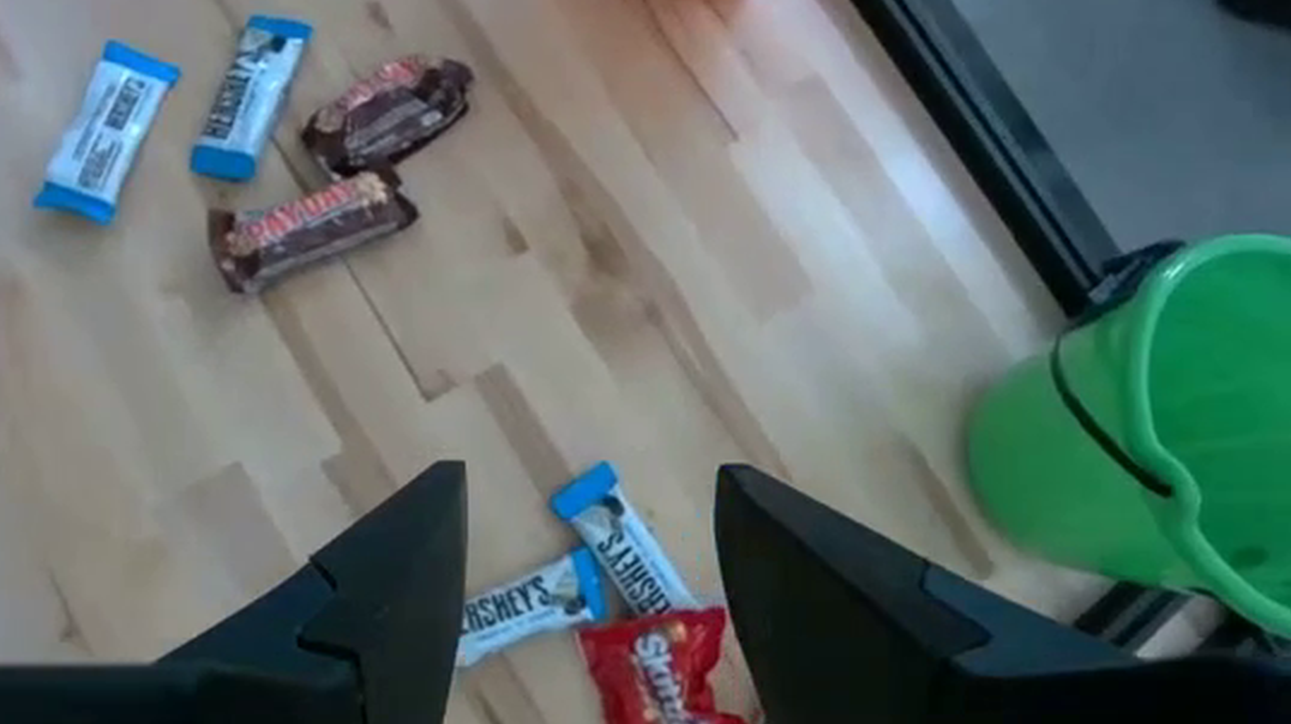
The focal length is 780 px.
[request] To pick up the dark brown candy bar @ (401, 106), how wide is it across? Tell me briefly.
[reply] 43mm, roughly.
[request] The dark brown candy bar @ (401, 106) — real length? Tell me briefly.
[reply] Around 89mm long.
